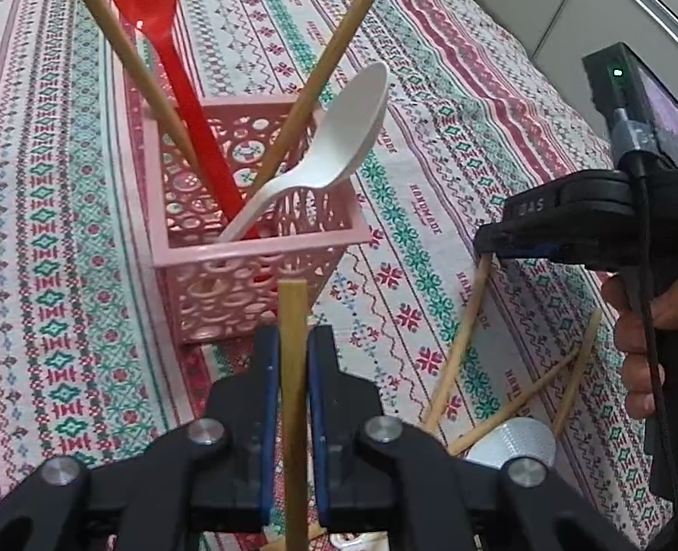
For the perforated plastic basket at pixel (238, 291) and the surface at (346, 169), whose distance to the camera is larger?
the perforated plastic basket at pixel (238, 291)
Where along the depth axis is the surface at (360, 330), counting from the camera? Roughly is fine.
25 cm
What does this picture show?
A gripper holds a wooden stick in front of a pink basket of utensils on a patterned cloth, while a hand works a second black gripper near more sticks on the right.
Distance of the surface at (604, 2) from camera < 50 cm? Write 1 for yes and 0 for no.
0
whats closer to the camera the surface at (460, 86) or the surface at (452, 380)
the surface at (452, 380)
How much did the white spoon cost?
I can't tell the spoon's price from the photo.
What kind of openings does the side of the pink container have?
Round holes of different sizes
